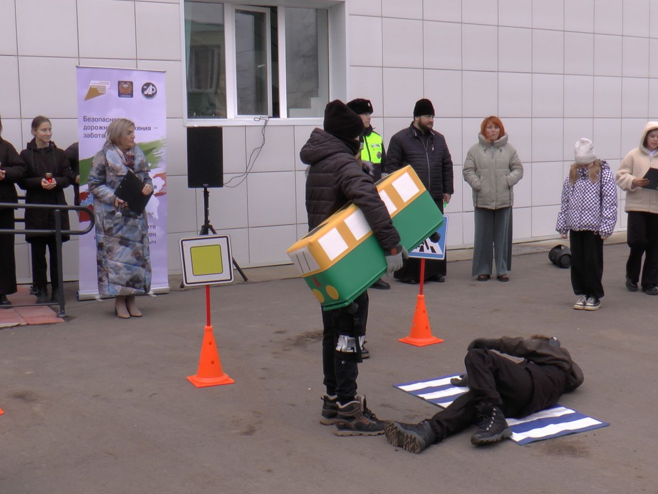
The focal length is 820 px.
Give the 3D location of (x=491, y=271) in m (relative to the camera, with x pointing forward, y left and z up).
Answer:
(10.11, -2.02, -0.31)

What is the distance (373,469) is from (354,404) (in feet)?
2.07

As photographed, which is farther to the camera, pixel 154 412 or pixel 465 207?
pixel 465 207

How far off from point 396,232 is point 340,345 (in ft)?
2.55

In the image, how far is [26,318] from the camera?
26.2ft

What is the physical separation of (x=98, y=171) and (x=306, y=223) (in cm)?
375

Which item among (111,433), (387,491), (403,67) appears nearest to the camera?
(387,491)

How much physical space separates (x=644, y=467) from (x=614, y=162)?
1108 centimetres

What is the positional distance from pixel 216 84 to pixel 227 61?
34cm

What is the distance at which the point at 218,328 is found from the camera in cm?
762

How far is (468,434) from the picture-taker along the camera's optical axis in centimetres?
482

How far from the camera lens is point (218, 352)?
22.0 feet

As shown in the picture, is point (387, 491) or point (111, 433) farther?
point (111, 433)

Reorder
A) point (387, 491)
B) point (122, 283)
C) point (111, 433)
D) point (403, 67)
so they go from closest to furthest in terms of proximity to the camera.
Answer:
1. point (387, 491)
2. point (111, 433)
3. point (122, 283)
4. point (403, 67)

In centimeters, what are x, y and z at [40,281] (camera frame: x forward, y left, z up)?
(883, 306, -37)

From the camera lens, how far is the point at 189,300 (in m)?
9.03

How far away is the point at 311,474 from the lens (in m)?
4.32

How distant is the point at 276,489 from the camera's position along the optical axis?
13.5ft

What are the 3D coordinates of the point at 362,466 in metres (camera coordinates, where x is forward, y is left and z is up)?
(4.42, -0.18, -1.18)

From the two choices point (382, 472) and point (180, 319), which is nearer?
point (382, 472)

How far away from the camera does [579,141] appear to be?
8059 millimetres

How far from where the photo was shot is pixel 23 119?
9337 mm

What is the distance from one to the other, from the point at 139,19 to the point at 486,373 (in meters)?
6.95
